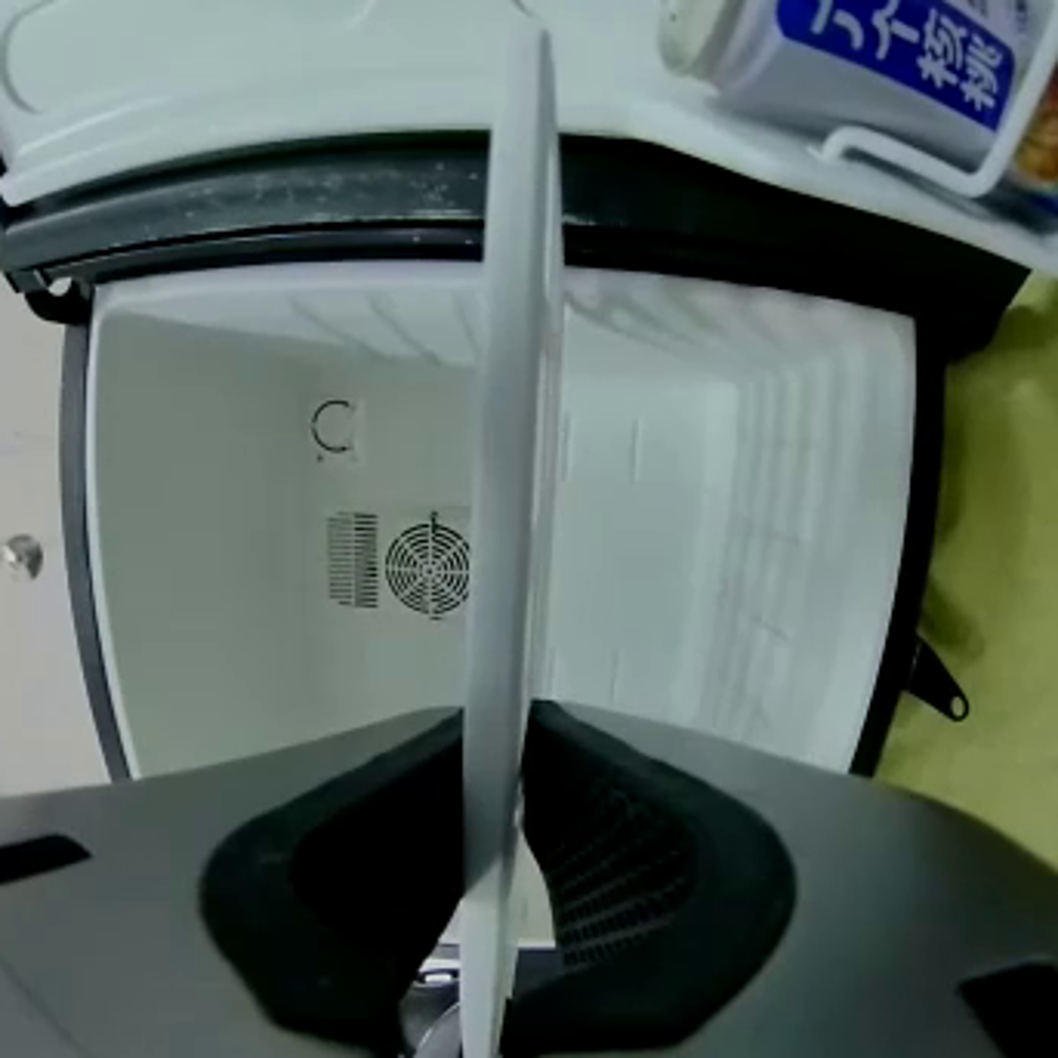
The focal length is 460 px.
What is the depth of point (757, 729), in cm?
28.8
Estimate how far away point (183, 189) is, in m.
0.13
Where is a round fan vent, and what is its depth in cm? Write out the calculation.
Position in the image: (430, 556)
Opposite edges: (427, 522), (427, 615)
Span in pixels = 615 - 522 = 93 px
True span ≈ 8.8 cm
Distance from the camera = focal length · true span / span in pixels = 460 · 8.8 / 93 = 43.5 cm
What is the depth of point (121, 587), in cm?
21.7
